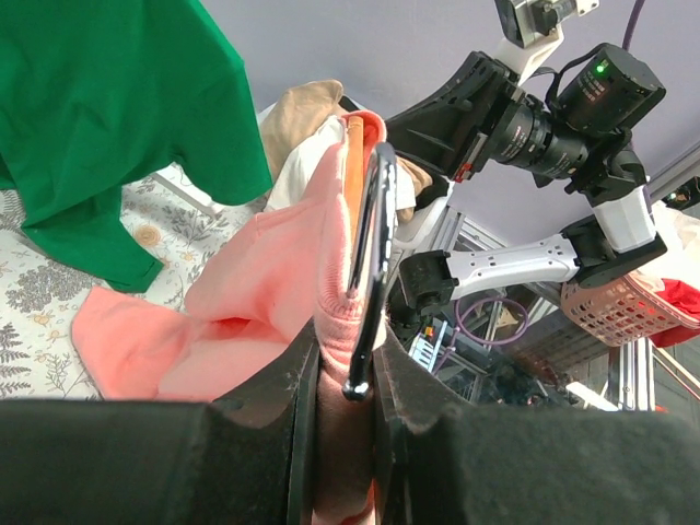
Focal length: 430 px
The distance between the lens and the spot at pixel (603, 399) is 845 mm.
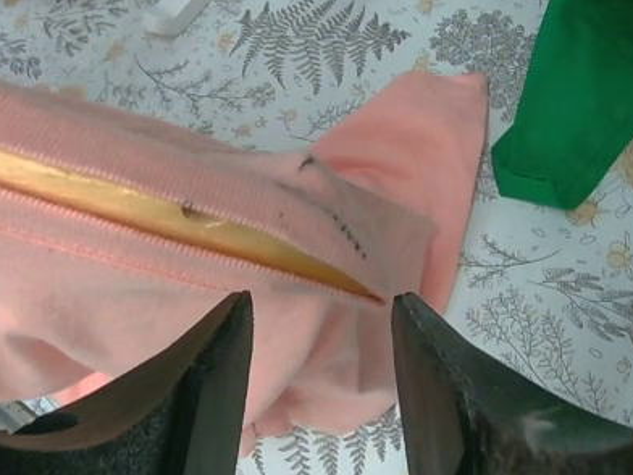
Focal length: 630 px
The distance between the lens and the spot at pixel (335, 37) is 524 mm.
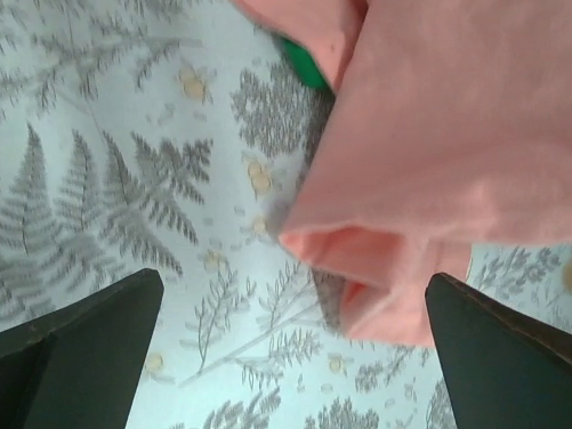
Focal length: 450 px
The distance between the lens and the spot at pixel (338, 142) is 247 mm.
